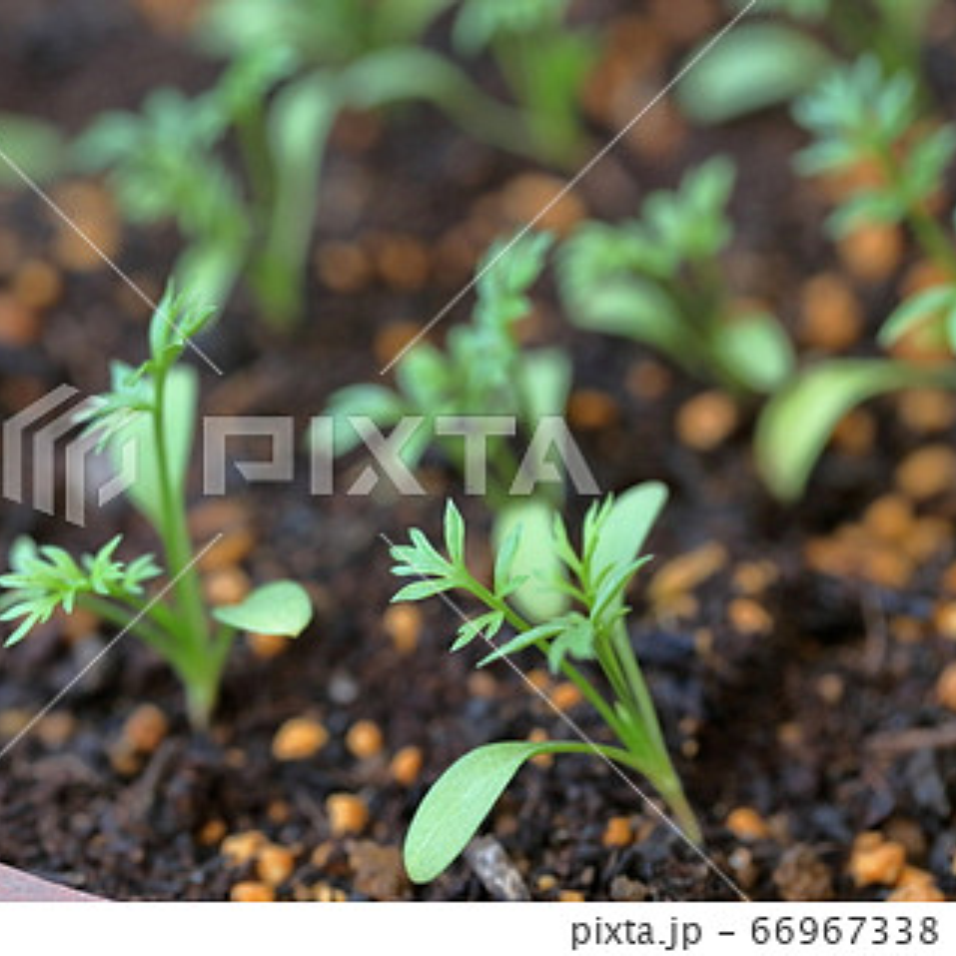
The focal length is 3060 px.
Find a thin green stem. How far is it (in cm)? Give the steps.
Pixel: (187, 576)
Edge pixels: (157, 370), (205, 723)
Apparent size = sqrt((205 - 157)^2 + (723 - 370)^2) = 356 px
Physical size ≈ 3.6 cm
Distance from the camera = focal length * physical size / apparent size = 3060 * 3.6 / 356 = 30.9 cm
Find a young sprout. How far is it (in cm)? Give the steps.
Pixel: (160, 498)
Edge pixels: (166, 295), (193, 723)
Apparent size = sqrt((193 - 166)^2 + (723 - 295)^2) = 429 px
Physical size ≈ 4.2 cm
Distance from the camera = focal length * physical size / apparent size = 3060 * 4.2 / 429 = 30.0 cm
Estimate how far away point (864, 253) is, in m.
0.370
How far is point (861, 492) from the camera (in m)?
0.342
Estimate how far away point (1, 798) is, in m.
0.307
